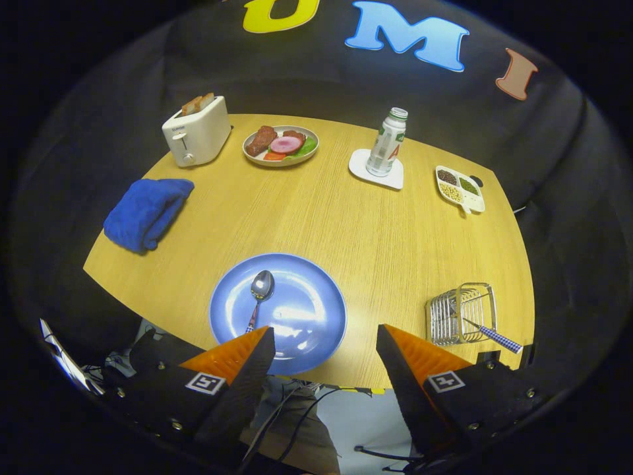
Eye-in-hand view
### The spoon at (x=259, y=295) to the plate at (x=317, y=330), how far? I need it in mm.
106

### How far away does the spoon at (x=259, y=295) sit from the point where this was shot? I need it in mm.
312

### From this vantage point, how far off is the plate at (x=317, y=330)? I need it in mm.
297

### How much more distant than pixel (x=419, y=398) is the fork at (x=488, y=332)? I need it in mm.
151

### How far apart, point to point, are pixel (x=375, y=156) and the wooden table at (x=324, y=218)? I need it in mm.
214

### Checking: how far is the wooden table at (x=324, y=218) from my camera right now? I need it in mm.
425

